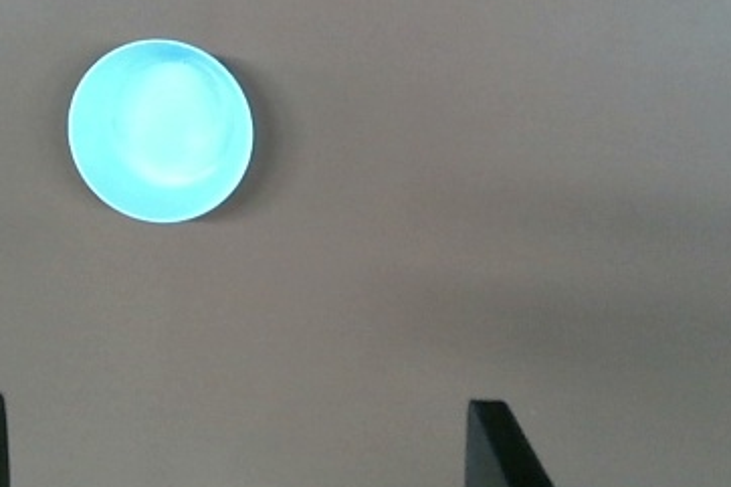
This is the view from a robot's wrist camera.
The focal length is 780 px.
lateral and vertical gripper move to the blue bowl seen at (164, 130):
left by 7.6 centimeters; up by 1.7 centimeters
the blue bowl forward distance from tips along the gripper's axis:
38.2 centimeters
